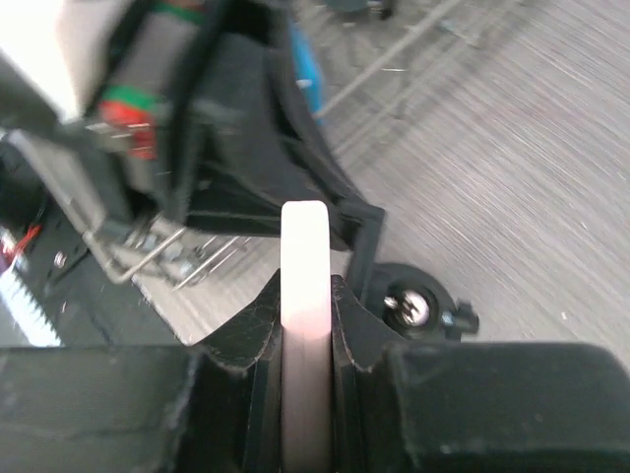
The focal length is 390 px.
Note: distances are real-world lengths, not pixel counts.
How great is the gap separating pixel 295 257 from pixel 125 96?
5.5 centimetres

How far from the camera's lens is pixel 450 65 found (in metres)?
0.425

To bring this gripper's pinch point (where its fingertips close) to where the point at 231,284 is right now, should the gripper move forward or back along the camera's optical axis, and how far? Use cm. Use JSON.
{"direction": "forward", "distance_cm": 25.2}

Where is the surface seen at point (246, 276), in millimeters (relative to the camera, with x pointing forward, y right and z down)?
(402, -73, 42)

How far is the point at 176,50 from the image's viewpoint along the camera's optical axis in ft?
0.293

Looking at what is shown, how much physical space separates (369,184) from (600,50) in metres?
0.285

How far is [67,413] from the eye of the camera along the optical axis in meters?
0.030

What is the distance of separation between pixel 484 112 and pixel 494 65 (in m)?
0.058

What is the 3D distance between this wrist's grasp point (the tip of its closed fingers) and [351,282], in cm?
1.7

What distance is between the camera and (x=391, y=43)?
0.440 m

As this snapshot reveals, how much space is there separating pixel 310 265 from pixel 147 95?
0.055 m

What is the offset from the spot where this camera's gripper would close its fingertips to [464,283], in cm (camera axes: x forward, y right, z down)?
(22.4, 14.6, 2.8)

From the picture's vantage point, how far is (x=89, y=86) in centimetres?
9.5

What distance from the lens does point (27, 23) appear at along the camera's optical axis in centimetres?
9.1

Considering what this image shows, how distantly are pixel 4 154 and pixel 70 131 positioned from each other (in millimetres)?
492

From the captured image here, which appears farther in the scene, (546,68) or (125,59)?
(546,68)

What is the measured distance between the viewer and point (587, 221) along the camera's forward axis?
14.61 inches

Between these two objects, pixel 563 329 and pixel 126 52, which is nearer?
pixel 126 52

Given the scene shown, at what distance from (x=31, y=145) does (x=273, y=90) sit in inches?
19.23

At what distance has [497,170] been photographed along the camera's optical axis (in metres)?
0.393

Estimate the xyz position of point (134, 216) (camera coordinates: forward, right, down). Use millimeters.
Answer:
(142, -67, -7)

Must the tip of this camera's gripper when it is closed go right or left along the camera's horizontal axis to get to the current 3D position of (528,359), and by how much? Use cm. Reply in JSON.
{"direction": "right", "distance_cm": 2.1}

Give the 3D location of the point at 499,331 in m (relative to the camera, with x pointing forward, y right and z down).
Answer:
(0.360, 0.172, 0.090)

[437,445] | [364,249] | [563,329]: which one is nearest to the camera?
[437,445]

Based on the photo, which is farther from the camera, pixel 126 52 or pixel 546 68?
pixel 546 68

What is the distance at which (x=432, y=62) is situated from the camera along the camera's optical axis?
42.8cm

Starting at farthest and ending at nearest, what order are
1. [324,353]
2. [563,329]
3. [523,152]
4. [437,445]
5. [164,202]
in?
[523,152] > [563,329] > [164,202] > [324,353] > [437,445]
